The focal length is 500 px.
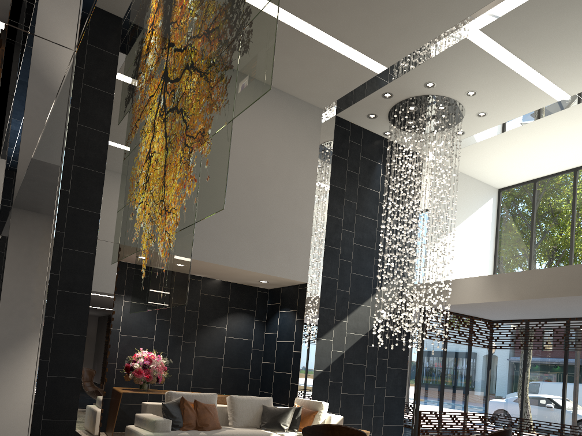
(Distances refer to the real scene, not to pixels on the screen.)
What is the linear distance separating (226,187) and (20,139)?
1.12 metres

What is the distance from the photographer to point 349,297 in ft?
29.8

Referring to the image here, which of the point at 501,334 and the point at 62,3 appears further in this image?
the point at 501,334

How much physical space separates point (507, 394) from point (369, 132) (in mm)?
6307

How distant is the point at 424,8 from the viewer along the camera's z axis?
7045 millimetres

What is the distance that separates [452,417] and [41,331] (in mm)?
9585

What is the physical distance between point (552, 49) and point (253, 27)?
578cm

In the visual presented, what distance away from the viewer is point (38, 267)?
8.02 ft

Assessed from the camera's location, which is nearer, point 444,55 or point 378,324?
point 444,55

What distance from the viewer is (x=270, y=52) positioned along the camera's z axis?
3.04 m

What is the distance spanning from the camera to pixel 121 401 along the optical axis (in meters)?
7.69

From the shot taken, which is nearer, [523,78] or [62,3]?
[62,3]

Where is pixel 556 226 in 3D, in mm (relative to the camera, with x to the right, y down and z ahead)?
(5594, 200, 10746)

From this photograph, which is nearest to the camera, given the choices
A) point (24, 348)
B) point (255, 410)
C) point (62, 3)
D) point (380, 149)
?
point (24, 348)

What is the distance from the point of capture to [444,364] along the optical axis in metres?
10.1

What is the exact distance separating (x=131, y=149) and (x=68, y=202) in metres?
1.93

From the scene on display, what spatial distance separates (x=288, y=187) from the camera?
8806 millimetres

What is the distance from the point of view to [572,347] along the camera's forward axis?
9.55 meters

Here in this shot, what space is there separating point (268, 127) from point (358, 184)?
81.2 inches

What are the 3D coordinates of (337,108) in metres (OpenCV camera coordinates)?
(0.82, -1.87, 9.50)

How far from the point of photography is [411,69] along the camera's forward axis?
823 cm

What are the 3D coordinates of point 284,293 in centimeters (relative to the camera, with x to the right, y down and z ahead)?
(-11, 138, 916)

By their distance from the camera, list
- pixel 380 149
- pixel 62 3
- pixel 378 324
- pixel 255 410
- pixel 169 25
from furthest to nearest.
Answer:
pixel 380 149, pixel 378 324, pixel 255 410, pixel 169 25, pixel 62 3
